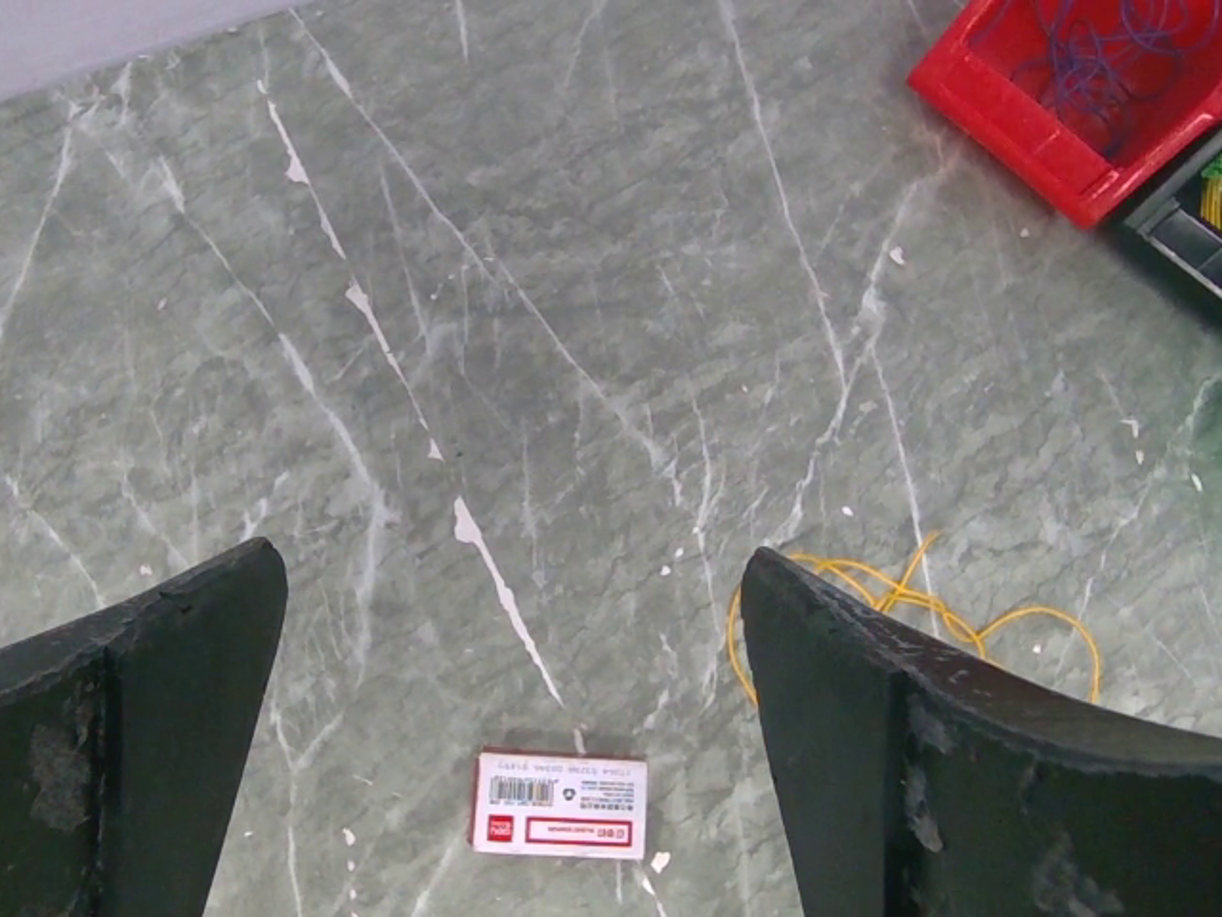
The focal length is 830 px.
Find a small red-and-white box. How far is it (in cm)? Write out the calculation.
Pixel: (560, 803)
Endpoints: (474, 800), (644, 811)
Apparent span = √((644 − 474)² + (811 − 800)²) = 170 px
Physical span ≈ 6.8 cm
Distance from the camera = focal length × physical span ÷ apparent span = 830 × 6.8 ÷ 170 = 33.2 cm
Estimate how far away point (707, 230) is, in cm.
41.9
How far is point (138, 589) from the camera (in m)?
0.35
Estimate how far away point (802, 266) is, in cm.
41.9
